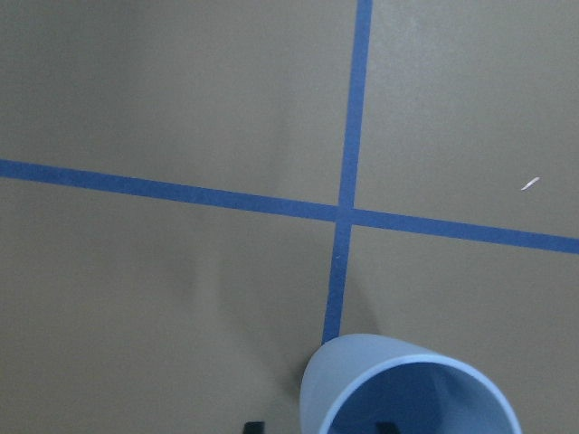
Q: What's the camera depth reading for the spot at (227, 159)? Tell me briefly.
A: The spot at (227, 159) has a depth from the camera of 254 mm.
Q: what depth is the spot at (390, 269) at
Tell me briefly.
A: The estimated depth of the spot at (390, 269) from the camera is 260 mm.
Q: Please report the distance between the lens and the spot at (132, 297). Tell me briefly.
A: Relative to the camera, the spot at (132, 297) sits at a depth of 243 mm.
Q: How far is the spot at (537, 167) from me, looking through this camera? Tell me briefly.
A: Along the camera's viewing axis, the spot at (537, 167) is 275 mm out.
Q: How far away from the viewer does the spot at (211, 333) sit? Tell me briefly.
A: The range from the camera to the spot at (211, 333) is 246 mm.
Q: How far would I have to move to get from the spot at (27, 146) to the spot at (227, 159) in a straight line? Tell me briefly.
A: Straight-line distance, the spot at (27, 146) to the spot at (227, 159): 115 mm.
